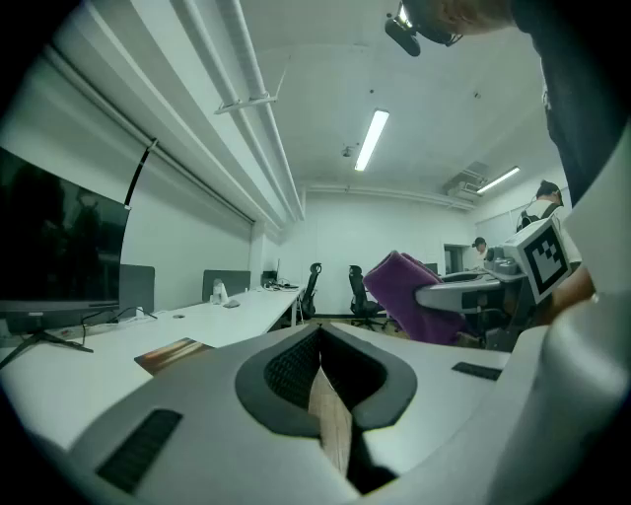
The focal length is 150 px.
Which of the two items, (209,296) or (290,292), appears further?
(290,292)

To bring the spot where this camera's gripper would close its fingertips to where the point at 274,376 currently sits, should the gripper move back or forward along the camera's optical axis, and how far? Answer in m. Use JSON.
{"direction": "back", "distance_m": 0.051}

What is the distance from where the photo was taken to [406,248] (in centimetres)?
332.9

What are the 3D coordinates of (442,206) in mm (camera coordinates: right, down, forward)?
(3708, -1327, 3563)

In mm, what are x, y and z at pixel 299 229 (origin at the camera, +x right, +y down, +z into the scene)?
(-406, -500, 3341)

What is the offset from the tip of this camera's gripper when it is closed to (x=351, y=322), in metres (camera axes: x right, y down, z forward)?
(0.670, 1.345, 2.628)

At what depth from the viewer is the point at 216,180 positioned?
1.120m

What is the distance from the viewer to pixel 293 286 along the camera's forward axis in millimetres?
2397

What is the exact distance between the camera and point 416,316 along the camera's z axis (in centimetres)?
16.7

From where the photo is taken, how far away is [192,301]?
1056 millimetres

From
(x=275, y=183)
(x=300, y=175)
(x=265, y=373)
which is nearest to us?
(x=265, y=373)

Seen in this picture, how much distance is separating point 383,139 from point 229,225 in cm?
280.2

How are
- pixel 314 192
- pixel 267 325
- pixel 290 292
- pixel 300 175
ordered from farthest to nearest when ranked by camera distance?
pixel 314 192, pixel 300 175, pixel 290 292, pixel 267 325

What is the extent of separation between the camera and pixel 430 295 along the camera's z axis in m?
0.149

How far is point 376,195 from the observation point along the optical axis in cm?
347.9

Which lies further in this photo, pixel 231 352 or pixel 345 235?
pixel 345 235

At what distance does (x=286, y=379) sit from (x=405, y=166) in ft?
12.544

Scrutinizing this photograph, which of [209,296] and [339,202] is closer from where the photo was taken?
[209,296]

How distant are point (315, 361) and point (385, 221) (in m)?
3.776

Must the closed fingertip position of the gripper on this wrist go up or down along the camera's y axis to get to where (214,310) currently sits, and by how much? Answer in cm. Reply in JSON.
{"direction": "down", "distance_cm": 33.1}

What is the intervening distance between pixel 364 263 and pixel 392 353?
10.975ft

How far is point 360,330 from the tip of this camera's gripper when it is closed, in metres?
0.027

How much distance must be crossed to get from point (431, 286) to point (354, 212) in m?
3.469

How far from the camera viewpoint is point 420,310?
16.4 centimetres

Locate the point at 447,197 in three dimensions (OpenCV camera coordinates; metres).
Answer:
(3.675, -1.516, 3.293)

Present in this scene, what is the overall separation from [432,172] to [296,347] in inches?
168.98

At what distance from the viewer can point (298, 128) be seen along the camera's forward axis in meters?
1.970
